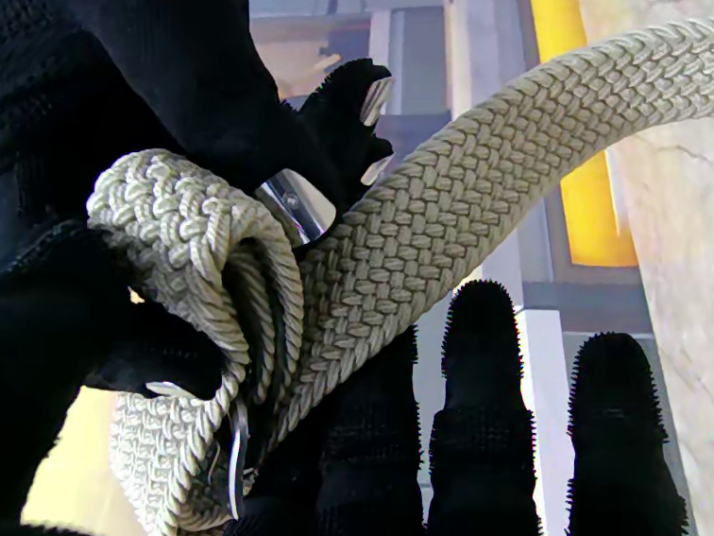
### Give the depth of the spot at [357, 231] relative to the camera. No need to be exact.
4 in

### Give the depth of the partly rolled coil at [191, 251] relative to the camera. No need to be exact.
3 in

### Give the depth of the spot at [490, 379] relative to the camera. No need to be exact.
4 in

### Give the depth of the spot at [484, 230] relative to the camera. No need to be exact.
4 in

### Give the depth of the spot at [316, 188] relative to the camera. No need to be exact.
4 in

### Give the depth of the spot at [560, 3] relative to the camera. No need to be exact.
27 in

